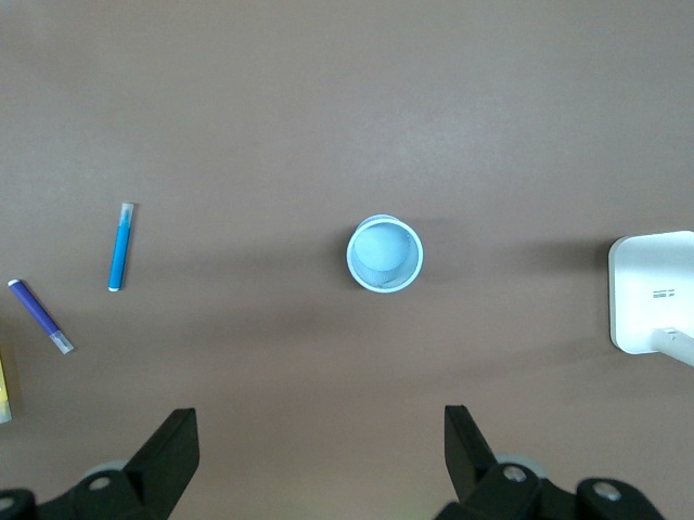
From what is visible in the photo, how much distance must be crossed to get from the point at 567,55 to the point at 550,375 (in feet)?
1.451

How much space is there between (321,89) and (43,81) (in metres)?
0.387

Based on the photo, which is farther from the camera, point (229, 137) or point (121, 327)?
point (121, 327)

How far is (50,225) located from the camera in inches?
24.08

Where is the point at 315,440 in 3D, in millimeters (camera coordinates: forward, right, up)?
(650, -54, -278)

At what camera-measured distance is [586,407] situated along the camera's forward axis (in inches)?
24.43

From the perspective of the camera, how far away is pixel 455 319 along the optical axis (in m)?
0.607

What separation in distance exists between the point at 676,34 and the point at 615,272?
1.022ft

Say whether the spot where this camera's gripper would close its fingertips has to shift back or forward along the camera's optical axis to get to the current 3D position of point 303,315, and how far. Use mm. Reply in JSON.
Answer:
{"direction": "forward", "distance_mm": 453}

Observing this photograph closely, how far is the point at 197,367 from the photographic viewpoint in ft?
2.094

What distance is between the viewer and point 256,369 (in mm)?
634

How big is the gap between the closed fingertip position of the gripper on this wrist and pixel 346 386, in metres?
0.485

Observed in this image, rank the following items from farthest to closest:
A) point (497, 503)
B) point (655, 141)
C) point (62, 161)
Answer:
point (62, 161)
point (655, 141)
point (497, 503)

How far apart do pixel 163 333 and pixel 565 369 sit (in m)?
0.601

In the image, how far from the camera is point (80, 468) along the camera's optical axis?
67.8 cm

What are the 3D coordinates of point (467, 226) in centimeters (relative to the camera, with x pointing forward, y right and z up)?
(58.4, 16.5, 4.8)

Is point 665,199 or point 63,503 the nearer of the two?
point 63,503

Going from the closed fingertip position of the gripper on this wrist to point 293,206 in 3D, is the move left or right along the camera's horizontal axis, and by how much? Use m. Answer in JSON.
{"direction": "left", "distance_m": 0.068}

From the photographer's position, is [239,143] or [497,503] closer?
[497,503]

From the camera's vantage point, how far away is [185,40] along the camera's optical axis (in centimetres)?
55.9

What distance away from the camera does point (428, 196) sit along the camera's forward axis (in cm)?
58.0

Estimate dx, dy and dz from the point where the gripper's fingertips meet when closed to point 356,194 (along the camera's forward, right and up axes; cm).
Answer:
(42.0, 2.0, 15.3)

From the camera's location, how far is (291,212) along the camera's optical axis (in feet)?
1.942

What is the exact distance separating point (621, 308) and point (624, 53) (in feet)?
1.108

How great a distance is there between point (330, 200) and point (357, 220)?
0.153ft

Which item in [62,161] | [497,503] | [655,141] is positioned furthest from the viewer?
[62,161]

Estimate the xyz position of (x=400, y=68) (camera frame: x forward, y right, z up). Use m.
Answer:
(0.553, 0.067, 0.256)
